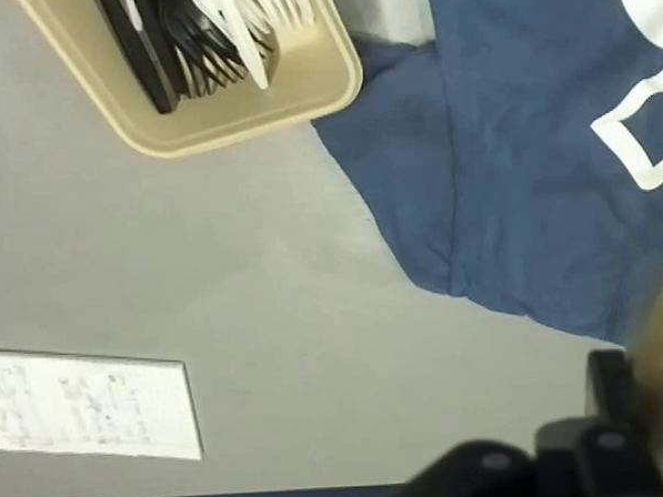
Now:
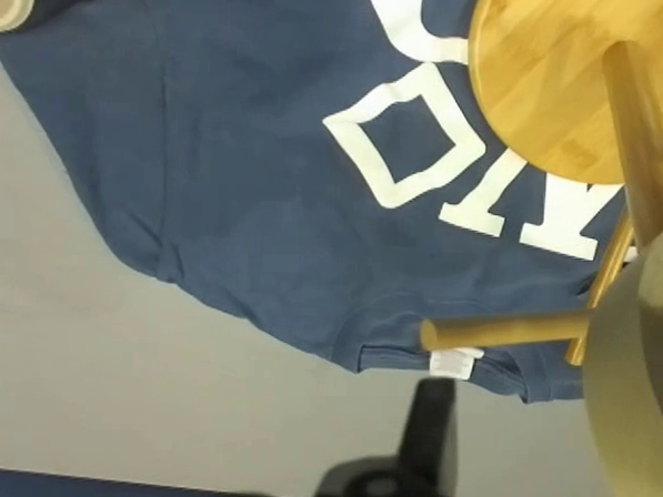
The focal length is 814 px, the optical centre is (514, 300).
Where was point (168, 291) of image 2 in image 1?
[459, 304]
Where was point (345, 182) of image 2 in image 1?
[610, 175]
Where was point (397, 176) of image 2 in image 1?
[655, 160]
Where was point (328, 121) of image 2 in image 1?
[594, 124]
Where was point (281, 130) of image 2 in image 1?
[552, 142]
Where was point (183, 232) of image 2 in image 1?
[470, 250]
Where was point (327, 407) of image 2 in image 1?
hidden
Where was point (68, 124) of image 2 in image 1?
[374, 178]
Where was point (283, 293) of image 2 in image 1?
[558, 286]
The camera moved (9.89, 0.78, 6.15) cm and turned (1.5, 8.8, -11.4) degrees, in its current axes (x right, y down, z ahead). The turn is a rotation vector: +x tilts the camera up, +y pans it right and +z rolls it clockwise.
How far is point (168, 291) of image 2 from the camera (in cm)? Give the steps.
Same point in image 1: (459, 304)
Lens distortion: small
With the camera's turn undone = (459, 304) rotated by (-1.5, -8.8, 11.4) degrees = (330, 302)
Disparity in x = 330 − 168 = 162 px
Pixels from centre = 330 − 514 = -184 px
Depth = (focal length × move right − pixels from centre × move ahead) ÷ disparity = (814 × 9.89 − (-184) × 6.15) ÷ 162 = (8050.46 − (-1131.6)) ÷ 162 = 9182.06 ÷ 162 = 56.7 cm
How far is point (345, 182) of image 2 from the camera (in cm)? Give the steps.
Same point in image 1: (610, 175)
Lens distortion: small
With the camera's turn undone = (610, 175) rotated by (-1.5, -8.8, 11.4) degrees = (506, 206)
Disparity in x = 506 − 345 = 161 px
Pixels from centre = 506 − 514 = -8 px
Depth = (focal length × move right − pixels from centre × move ahead) ÷ disparity = (814 × 9.89 − (-8) × 6.15) ÷ 161 = (8050.46 − (-49.2)) ÷ 161 = 8099.66 ÷ 161 = 50.3 cm
